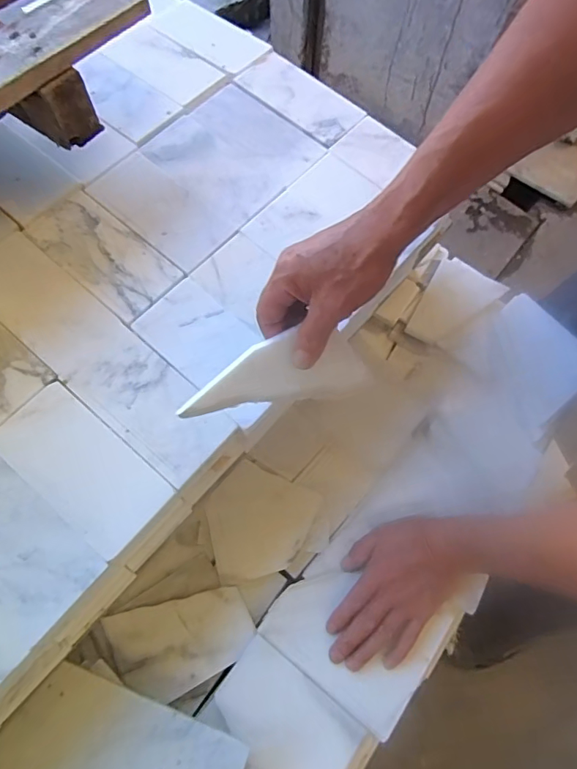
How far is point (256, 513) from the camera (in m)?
0.528
